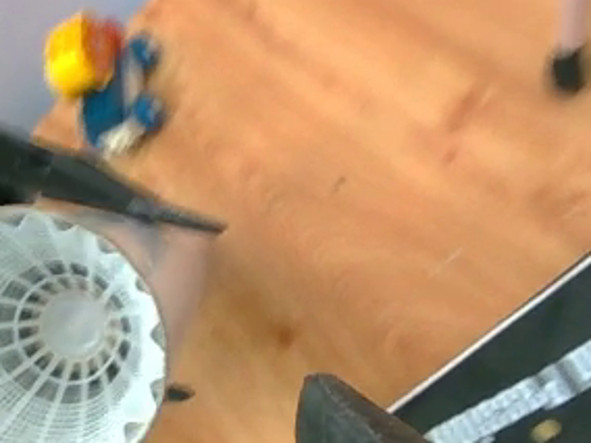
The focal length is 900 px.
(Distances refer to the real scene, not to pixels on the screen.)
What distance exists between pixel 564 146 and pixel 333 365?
0.560 feet

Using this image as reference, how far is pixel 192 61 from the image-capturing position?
698mm

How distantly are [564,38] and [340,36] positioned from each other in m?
0.172

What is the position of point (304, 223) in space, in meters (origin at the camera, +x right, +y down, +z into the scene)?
(0.003, 0.002, 0.574)

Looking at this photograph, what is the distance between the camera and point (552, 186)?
1.654 ft

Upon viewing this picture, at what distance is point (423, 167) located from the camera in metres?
0.550

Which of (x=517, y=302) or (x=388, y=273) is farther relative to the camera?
(x=388, y=273)

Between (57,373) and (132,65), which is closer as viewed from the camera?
(57,373)

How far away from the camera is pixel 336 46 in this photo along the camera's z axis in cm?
62.9

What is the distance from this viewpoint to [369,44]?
0.616 metres

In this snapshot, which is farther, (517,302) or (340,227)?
(340,227)

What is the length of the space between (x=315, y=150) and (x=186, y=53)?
0.171 metres

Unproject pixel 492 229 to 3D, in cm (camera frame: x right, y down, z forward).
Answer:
(10.3, 0.5, 51.0)

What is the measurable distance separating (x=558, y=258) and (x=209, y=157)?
10.22 inches

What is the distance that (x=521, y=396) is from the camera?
0.443 metres

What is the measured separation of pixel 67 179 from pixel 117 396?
0.145 m

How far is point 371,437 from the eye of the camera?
4.19 inches

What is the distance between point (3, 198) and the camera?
32.6cm

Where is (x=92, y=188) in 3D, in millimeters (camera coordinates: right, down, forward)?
(-77, -13, 331)

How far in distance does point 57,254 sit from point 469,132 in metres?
0.385

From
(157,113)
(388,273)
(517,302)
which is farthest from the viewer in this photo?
(157,113)

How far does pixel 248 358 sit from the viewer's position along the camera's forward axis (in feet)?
1.802

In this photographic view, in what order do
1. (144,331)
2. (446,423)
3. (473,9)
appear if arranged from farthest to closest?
1. (473,9)
2. (446,423)
3. (144,331)
